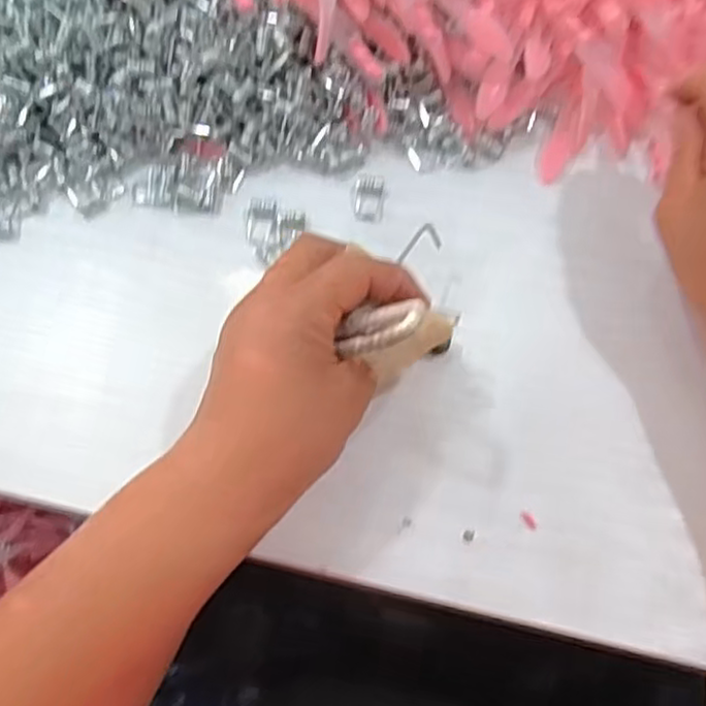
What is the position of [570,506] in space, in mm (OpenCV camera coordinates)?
(97, 68, 326)

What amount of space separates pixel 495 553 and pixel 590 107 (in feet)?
0.80

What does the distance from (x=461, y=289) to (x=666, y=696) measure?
0.954ft

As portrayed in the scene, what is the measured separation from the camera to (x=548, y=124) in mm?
401

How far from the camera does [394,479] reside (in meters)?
0.33

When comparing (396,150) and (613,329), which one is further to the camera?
(396,150)

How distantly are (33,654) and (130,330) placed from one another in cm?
16.3

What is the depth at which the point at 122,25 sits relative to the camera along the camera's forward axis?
383mm

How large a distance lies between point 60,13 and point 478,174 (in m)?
0.23

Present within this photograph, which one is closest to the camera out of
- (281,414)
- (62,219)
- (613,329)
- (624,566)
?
(281,414)

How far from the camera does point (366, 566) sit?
31.5 cm

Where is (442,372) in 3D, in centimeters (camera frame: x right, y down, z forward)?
(4.3, 0.9, 35.1)

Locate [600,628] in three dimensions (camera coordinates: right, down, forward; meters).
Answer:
(0.103, 0.115, 0.307)

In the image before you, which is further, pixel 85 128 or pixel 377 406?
pixel 85 128

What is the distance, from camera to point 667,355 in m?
0.35

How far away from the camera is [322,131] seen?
0.39m

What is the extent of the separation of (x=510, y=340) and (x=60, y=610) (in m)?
0.23

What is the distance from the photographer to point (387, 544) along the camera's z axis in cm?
31.8

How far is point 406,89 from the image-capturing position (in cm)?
39.7

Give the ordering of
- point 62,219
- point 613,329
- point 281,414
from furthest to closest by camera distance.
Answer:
1. point 62,219
2. point 613,329
3. point 281,414

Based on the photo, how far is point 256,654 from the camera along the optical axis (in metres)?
0.45

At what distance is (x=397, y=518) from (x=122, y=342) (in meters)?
0.16
